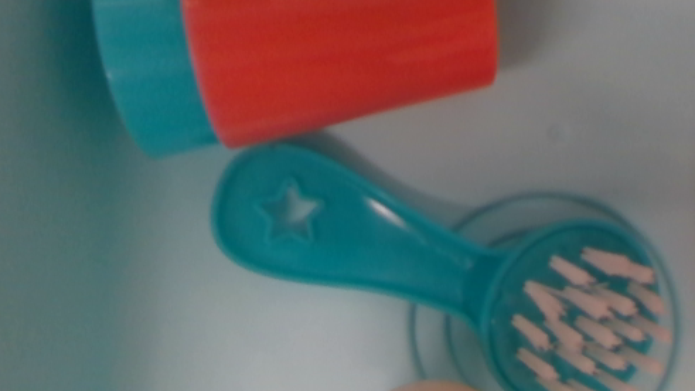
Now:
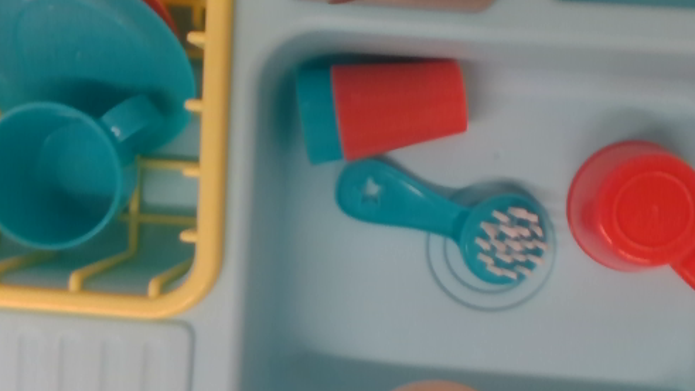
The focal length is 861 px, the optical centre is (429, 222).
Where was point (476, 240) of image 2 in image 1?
[515, 320]
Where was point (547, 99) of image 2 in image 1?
[663, 20]
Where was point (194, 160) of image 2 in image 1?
out of view
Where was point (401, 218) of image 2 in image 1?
[355, 270]
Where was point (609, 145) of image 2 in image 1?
out of view
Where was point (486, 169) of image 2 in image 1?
[533, 166]
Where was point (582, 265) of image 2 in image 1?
out of view
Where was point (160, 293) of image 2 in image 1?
out of view
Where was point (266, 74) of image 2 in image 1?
out of view
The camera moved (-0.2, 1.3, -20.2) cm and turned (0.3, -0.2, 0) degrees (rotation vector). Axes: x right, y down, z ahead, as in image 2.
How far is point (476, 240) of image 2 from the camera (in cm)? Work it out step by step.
Match in image 1: (515, 320)
Lens distortion: small
Corrected for the turn = (515, 320) rotated by (-0.3, 0.2, 0) degrees = (518, 325)
Shift in y = 325 - 240 = 85 px
Pixels from centre = 325 - 222 = 103 px
Depth = (focal length · move down - pixels from centre · move ahead) / shift = (861 · 1.3 - 103 · (-20.2)) / 85 = (1119.3 - (-2080.6)) / 85 = 3199.9 / 85 = 37.6 cm
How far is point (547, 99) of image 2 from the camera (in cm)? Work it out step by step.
Match in image 1: (663, 20)
Lens distortion: small
Corrected for the turn = (663, 20) rotated by (-0.3, 0.2, 0) degrees = (666, 25)
Shift in x = 666 - 547 = 119 px
Pixels from centre = 666 - 429 = 237 px
Depth = (focal length · move right - pixels from centre · move ahead) / shift = (861 · (-0.2) - 237 · (-20.2)) / 119 = (-172.2 - (-4787.4)) / 119 = 4615.2 / 119 = 38.8 cm
